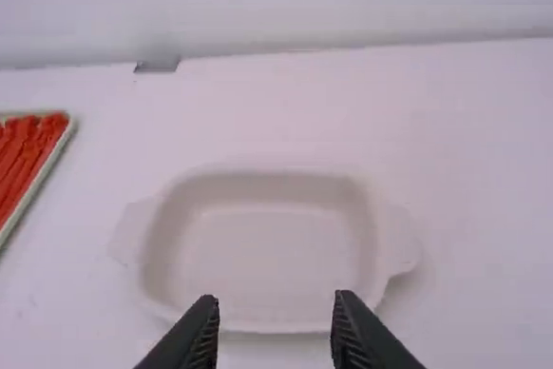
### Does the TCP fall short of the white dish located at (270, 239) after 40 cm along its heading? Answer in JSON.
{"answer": false}

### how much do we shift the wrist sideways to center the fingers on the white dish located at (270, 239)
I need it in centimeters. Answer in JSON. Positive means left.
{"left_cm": 0.6}

